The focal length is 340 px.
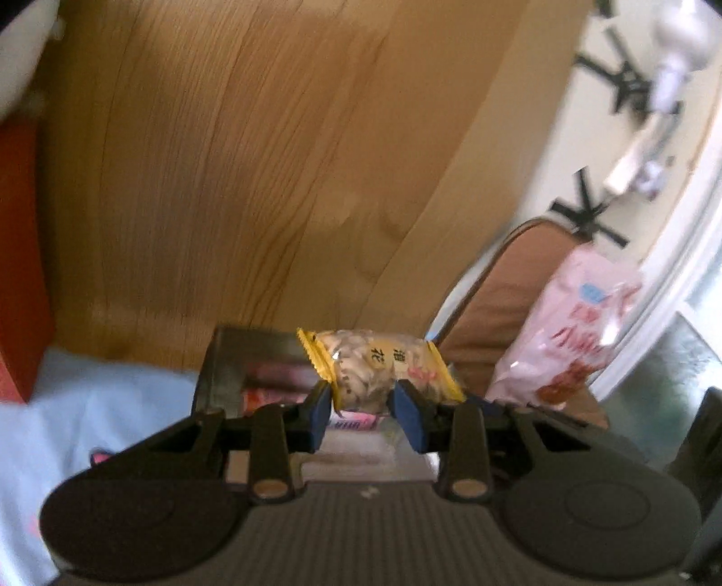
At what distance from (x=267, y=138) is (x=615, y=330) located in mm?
446

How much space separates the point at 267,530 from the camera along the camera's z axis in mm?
47

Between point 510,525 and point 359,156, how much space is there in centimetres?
23.9

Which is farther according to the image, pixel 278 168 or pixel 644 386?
pixel 644 386

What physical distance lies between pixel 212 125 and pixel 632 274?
0.490 meters

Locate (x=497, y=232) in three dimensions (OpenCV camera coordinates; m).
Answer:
(0.132, -0.080, 0.324)

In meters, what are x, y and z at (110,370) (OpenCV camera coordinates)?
(-0.225, 0.053, 0.225)

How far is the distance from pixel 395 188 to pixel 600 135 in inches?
10.39

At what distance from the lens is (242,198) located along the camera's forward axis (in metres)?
0.231

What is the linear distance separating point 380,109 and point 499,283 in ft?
0.768

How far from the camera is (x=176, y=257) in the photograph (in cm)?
24.5

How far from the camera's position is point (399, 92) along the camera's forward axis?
0.201 meters

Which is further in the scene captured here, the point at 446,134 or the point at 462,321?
the point at 462,321

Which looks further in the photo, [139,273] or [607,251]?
[607,251]

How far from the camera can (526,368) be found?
355 millimetres

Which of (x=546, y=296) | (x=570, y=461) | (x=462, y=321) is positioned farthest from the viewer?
(x=462, y=321)

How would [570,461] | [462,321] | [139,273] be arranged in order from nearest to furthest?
[570,461] < [139,273] < [462,321]

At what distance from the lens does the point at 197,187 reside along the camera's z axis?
0.701 feet

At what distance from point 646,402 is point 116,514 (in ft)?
2.300

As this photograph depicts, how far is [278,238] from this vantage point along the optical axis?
264 millimetres

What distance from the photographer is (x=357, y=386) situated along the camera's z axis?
150mm

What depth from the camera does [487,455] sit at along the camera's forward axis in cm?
6.9

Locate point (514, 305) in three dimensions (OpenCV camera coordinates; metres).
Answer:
(0.175, -0.005, 0.381)
